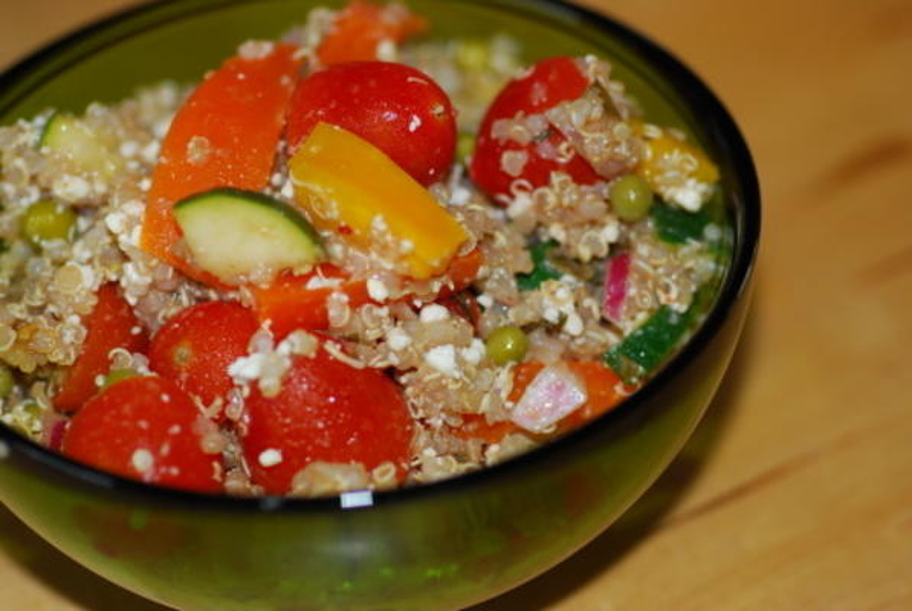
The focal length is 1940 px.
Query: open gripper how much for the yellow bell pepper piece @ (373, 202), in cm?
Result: 1.3 centimetres
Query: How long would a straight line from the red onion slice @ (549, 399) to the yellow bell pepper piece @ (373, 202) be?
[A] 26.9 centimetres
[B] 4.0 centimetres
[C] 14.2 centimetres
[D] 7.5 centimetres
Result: B
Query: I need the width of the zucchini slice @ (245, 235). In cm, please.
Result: 1.4 centimetres
